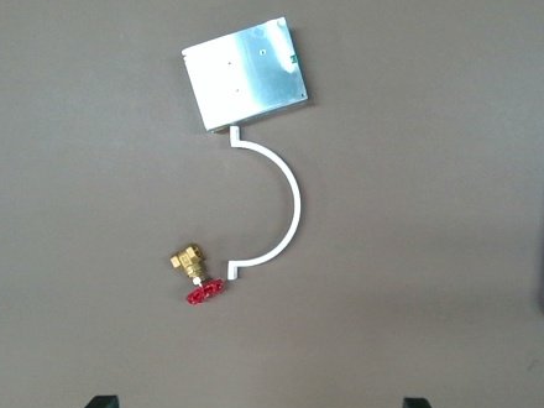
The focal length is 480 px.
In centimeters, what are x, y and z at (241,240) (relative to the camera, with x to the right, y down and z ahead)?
(-4.0, 5.0, 64.4)

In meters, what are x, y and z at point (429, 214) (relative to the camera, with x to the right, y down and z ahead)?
(0.208, 0.014, 0.624)

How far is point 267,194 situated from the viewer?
2.090 ft

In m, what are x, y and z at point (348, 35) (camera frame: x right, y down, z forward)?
(0.096, -0.210, 0.614)

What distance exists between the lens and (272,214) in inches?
25.14

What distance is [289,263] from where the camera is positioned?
0.642m

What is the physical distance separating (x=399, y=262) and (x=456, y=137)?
0.177 metres

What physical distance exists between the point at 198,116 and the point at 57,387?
1.432ft

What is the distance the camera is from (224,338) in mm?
657

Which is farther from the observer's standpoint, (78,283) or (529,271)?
(78,283)

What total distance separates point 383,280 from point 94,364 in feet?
1.393

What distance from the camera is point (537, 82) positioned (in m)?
0.601

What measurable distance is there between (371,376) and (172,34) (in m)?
0.526

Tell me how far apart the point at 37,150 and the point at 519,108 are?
0.630 meters

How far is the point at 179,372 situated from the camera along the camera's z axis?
2.184 feet

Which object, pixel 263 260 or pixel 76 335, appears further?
pixel 76 335

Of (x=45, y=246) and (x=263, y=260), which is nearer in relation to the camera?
(x=263, y=260)

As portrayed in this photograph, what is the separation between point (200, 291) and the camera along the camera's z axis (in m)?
0.622

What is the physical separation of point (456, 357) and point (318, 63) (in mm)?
436

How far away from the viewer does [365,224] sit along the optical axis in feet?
2.069

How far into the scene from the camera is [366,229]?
2.070ft
